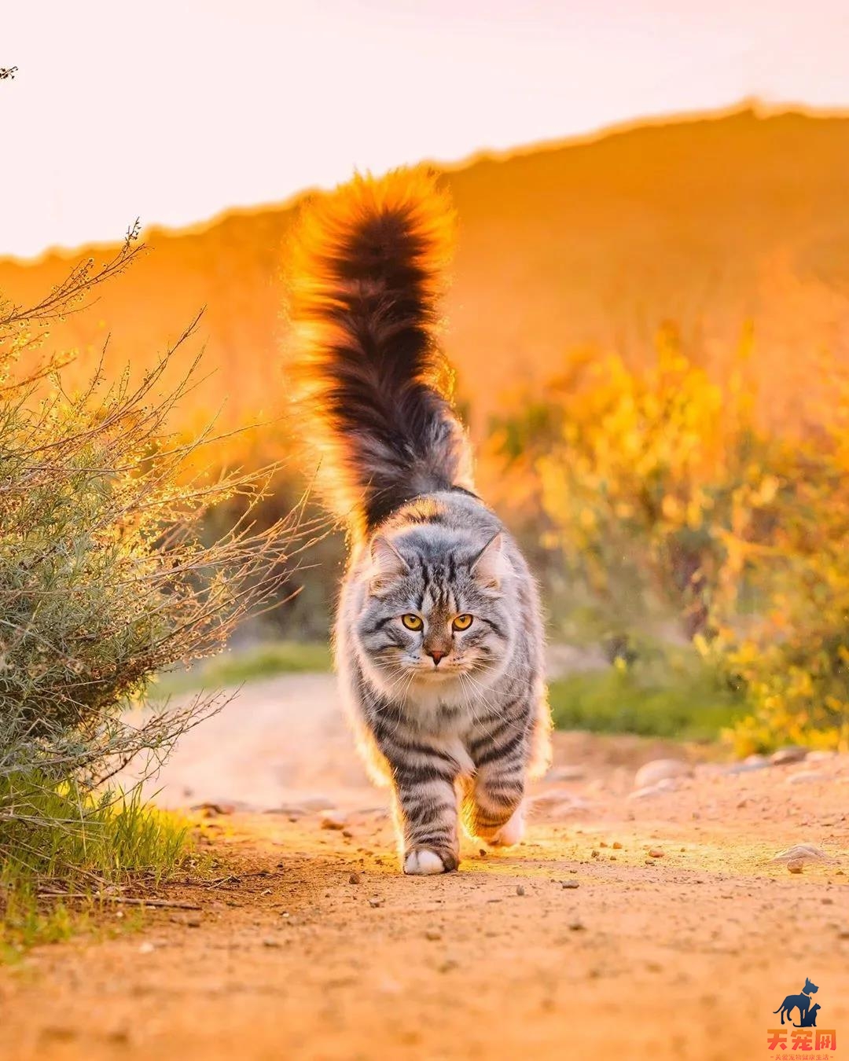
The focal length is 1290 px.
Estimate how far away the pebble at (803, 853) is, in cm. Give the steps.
Opposite edges: (772, 859), (828, 855)
Real size ~ 23.0 cm
Size in pixels = sqrt((828 - 772)**2 + (859 - 855)**2) = 56 px
Distance from the camera = focal length * real size / size in pixels = 1290 * 23.0 / 56 = 529.8 cm
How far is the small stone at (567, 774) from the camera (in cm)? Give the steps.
Opposite edges: (545, 777), (585, 777)
Real size ~ 29.7 cm
Size in pixels = 585 - 545 = 40 px
Distance from the camera = focal length * real size / size in pixels = 1290 * 29.7 / 40 = 957.8 cm
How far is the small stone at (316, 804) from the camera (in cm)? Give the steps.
Opposite edges: (301, 807), (333, 802)
Real size ~ 21.4 cm
Size in pixels = sqrt((333 - 301)**2 + (807 - 802)**2) = 32 px
Distance from the camera = focal length * real size / size in pixels = 1290 * 21.4 / 32 = 862.7 cm
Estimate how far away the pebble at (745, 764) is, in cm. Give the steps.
Opposite edges: (726, 771), (768, 758)
Real size ~ 29.0 cm
Size in pixels = sqrt((768 - 726)**2 + (771 - 758)**2) = 44 px
Distance from the camera = focal length * real size / size in pixels = 1290 * 29.0 / 44 = 850.2 cm
